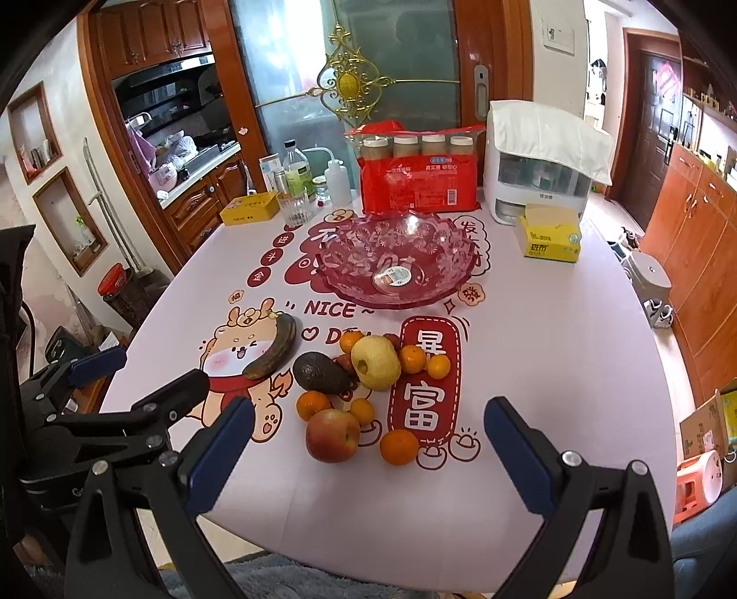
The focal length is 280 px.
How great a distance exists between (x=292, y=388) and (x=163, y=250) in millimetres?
1350

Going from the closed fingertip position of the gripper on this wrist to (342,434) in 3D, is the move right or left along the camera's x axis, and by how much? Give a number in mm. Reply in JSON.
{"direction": "left", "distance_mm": 32}

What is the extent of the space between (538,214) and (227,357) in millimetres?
675

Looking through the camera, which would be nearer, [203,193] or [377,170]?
[377,170]

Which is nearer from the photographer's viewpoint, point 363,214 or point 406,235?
point 406,235

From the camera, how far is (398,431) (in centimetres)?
31.8

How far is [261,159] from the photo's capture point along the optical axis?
742 millimetres

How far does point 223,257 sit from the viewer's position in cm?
65.7

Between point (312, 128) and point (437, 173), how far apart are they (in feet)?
1.385

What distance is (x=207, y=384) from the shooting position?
0.135 meters

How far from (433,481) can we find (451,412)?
0.313ft

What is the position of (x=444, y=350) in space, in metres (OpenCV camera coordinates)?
(0.112, 0.050, 0.410)

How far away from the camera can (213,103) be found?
1.627 m

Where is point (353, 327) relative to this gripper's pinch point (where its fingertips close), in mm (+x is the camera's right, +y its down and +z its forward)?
(-27, -19, 330)

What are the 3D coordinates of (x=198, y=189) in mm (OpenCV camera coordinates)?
(-1046, -786, 1364)

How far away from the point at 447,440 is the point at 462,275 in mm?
243

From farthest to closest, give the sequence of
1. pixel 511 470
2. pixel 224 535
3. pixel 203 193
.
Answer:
pixel 203 193
pixel 224 535
pixel 511 470

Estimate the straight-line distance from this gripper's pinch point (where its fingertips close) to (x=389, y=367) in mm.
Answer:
221

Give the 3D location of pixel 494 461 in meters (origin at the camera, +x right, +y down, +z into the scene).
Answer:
(0.157, 0.182, 0.296)

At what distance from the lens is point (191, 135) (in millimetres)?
1625

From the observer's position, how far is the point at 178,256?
4.137ft

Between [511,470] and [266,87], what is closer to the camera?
[511,470]

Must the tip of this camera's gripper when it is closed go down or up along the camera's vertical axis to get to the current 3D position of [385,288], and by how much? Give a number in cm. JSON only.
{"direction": "up", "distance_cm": 8.9}

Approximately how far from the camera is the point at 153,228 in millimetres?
1075

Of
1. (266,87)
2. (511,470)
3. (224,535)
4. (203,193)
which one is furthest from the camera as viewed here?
(203,193)

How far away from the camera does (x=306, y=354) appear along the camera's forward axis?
382 millimetres

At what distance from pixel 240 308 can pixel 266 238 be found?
239mm
